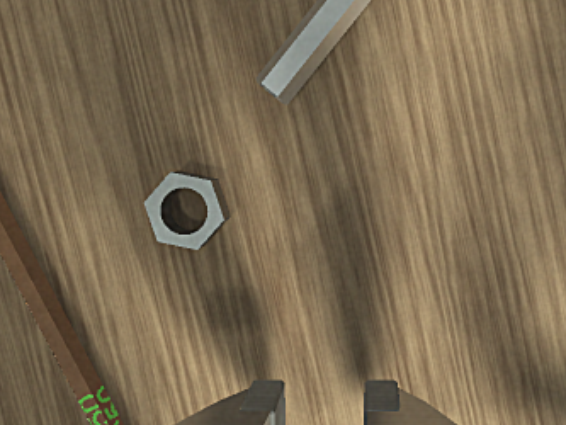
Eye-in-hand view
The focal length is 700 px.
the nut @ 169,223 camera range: 16.5 cm.
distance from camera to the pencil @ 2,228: 16.8 cm.
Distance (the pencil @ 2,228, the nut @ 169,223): 3.8 cm.
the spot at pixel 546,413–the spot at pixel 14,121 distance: 14.5 cm.
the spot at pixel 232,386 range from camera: 17.2 cm.
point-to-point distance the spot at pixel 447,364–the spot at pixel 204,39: 9.6 cm.
